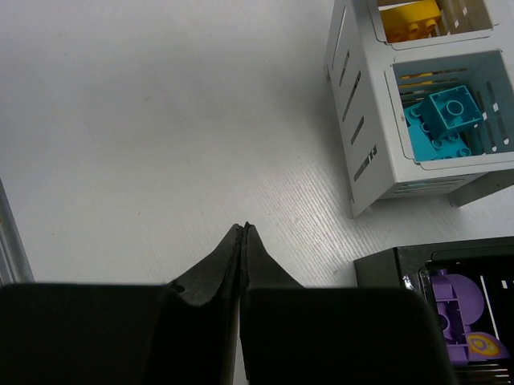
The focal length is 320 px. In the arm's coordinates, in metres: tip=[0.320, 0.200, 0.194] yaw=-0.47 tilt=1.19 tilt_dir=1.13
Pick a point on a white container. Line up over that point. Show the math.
White container: at (368, 68)
Spot straight below the gripper: (265, 265)
Offset right in the image ~ 0.081 m
Offset up in the image ~ 0.124 m
Image right, in the arm's axes = (cos(yaw), sin(yaw)) = (cos(-0.47), sin(-0.47)) = (0.892, -0.453)
Image up, in the arm's axes = (-sin(yaw), cos(yaw)) = (0.453, 0.892)
Move = offset right * image right + offset up * image up = 0.081 * (0.892, -0.453) + 0.124 * (0.453, 0.892) = (0.128, 0.074) m
New position = tip + move = (0.320, 0.200) + (0.128, 0.074) = (0.448, 0.274) m
Length of the move = sqrt(0.128**2 + 0.074**2) = 0.148 m
Lined up to begin with (within 0.02 m)? 0.148 >= 0.02, so no
